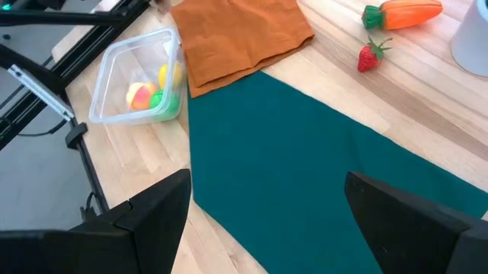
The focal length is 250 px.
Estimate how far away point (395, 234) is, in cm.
7.9
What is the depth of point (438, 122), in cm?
29.9
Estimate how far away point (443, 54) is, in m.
0.32
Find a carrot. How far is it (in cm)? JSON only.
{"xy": [400, 14], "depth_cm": 32.9}
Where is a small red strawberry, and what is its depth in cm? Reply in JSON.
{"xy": [371, 54], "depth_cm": 32.8}
